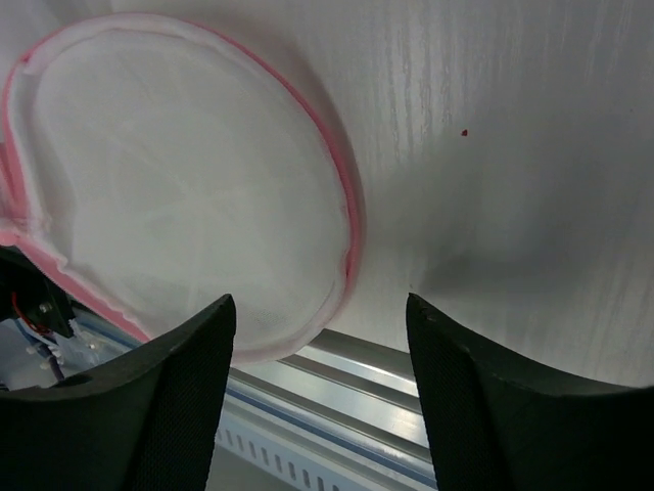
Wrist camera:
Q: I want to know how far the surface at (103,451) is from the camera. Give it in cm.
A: 6.1 centimetres
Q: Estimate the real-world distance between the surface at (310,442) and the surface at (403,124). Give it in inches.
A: 7.4 inches
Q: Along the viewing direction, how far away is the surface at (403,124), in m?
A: 0.126 metres
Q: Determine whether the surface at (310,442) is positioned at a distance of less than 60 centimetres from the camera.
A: yes
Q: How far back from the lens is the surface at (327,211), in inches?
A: 6.1 inches
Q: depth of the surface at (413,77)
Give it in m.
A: 0.118 metres
